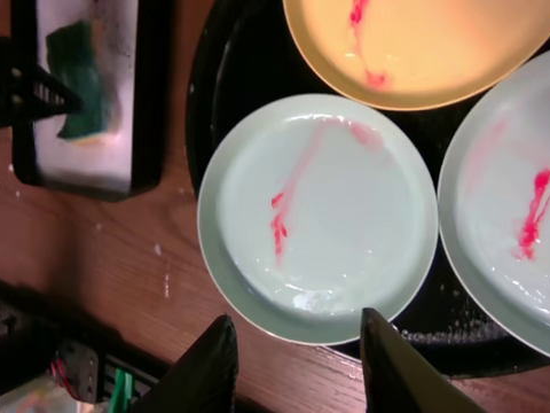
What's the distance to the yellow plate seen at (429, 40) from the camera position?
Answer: 9.6 in.
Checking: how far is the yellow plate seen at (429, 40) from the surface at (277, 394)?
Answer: 12.4 in.
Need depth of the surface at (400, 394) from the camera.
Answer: 2.4 in.
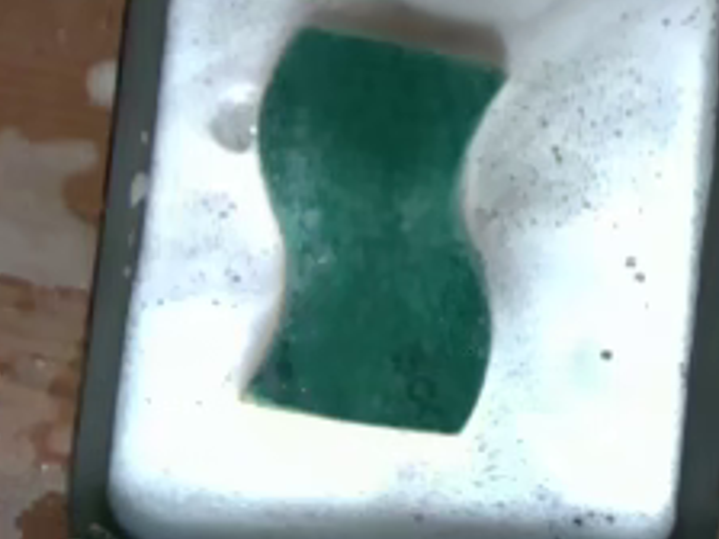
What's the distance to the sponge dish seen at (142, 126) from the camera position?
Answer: 12.9 in.
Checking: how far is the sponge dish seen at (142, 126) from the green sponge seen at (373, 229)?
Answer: 3.0 in.
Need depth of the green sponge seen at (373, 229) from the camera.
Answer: 12.3 in.
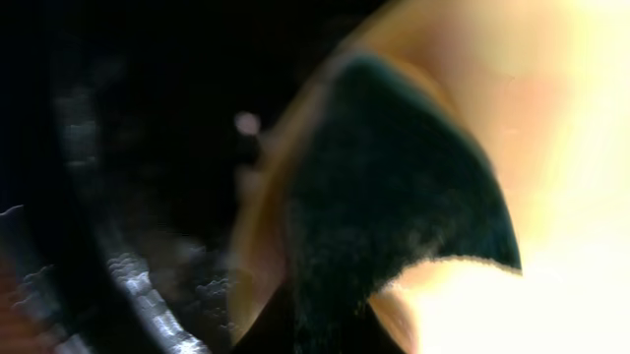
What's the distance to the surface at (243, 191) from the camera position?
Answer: 3.7 in.
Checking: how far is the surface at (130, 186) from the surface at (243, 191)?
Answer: 1.3 in.
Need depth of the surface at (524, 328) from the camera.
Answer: 4.2 in.
